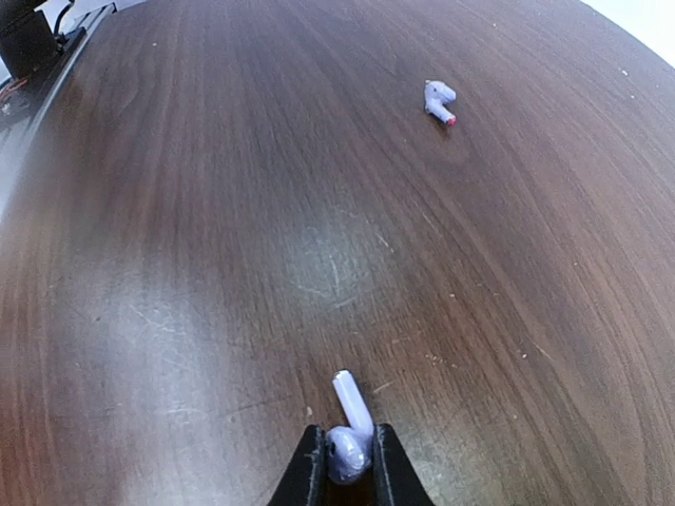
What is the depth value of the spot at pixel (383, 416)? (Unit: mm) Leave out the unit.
106
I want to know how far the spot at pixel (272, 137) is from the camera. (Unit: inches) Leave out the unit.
6.9
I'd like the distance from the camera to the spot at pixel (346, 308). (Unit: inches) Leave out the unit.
5.0
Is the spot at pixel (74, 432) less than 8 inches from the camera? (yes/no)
Yes.
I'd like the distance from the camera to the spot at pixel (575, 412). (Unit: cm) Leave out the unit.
10.2
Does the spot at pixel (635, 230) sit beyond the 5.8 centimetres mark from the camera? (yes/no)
Yes.
